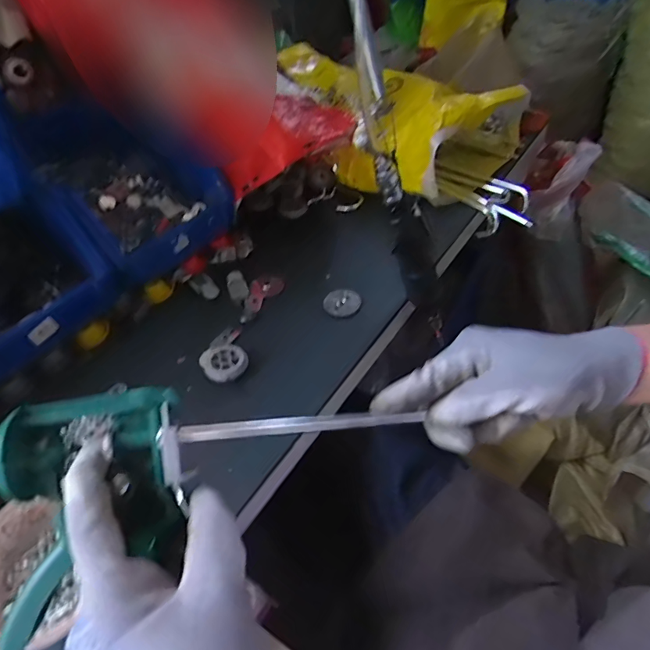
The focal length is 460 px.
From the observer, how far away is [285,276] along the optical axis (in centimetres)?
65.2

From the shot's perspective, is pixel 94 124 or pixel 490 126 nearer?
pixel 94 124

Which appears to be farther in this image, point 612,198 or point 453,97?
point 612,198

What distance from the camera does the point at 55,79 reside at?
0.795 meters

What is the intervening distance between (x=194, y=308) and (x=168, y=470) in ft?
1.300

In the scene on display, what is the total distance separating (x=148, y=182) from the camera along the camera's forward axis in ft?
2.453

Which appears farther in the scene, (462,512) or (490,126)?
(490,126)

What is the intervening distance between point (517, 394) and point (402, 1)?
232.9 cm

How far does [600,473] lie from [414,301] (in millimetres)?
604

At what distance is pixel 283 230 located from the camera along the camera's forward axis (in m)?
0.736

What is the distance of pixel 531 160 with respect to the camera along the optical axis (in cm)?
113.6

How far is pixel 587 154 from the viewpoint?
0.950 metres

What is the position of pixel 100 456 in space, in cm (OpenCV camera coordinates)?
(-11.0, 6.4, 22.6)

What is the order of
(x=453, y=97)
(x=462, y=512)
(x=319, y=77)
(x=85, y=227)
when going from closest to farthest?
(x=462, y=512) < (x=85, y=227) < (x=453, y=97) < (x=319, y=77)

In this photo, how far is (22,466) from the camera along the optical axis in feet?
0.733

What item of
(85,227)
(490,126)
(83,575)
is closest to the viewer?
(83,575)

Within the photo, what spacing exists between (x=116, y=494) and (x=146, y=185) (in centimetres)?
62.7

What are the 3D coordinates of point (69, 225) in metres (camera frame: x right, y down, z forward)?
(-0.292, -0.114, 0.527)

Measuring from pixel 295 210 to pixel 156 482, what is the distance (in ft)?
1.936

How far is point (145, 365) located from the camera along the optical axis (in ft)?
1.817

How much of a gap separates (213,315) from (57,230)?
0.200 m

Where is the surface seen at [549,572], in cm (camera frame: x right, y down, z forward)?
(21.2, 23.3, 43.7)

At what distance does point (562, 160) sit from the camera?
1223mm
